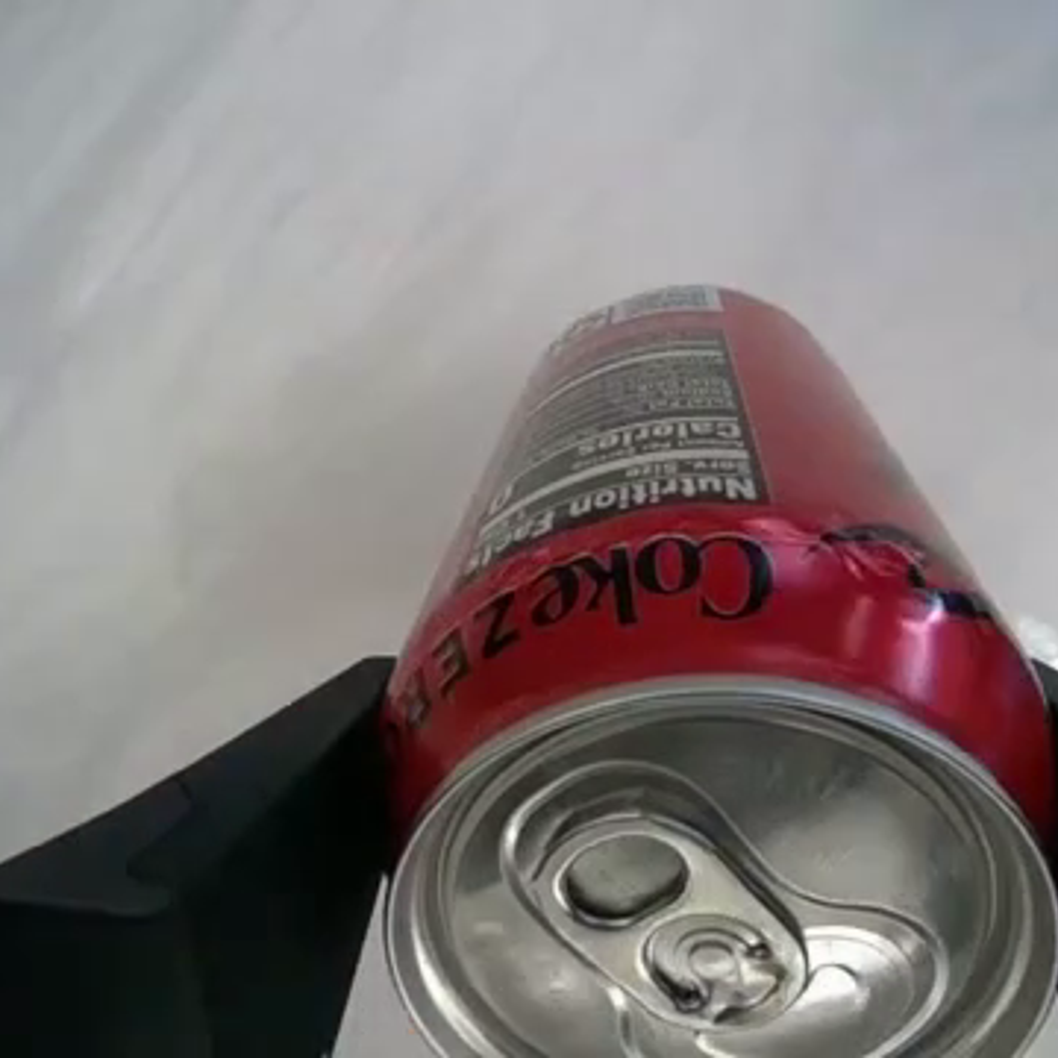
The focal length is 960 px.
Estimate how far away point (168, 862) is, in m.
0.06
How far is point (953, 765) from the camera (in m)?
0.07
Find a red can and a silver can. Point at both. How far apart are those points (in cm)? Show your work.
Red can: at (703, 533), depth ≈ 7.7 cm
Silver can: at (721, 871), depth ≈ 7.7 cm
Gap in the image plane ≈ 2.8 cm
Depth gap = 7.7 - 7.7 = 0.0 cm
Straight-line distance = √(gap in the image plane² + depth gap²) = √(2.8² + 0.0²) = 2.8 cm
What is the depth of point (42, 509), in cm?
21.3
